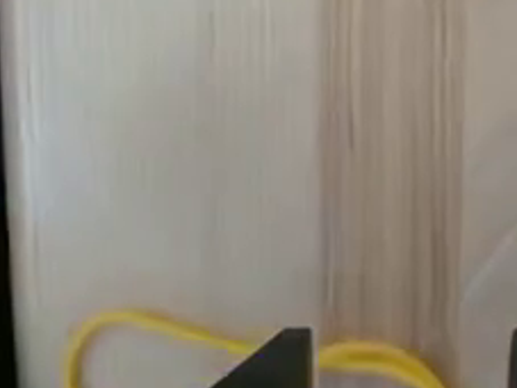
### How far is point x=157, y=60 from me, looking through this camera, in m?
0.146 m

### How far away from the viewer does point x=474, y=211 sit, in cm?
12.6 cm

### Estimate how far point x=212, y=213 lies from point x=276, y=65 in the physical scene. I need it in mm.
31 mm

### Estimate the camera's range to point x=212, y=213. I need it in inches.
5.7 in

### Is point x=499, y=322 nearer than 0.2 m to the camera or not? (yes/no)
yes

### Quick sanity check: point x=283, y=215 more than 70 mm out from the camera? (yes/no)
yes

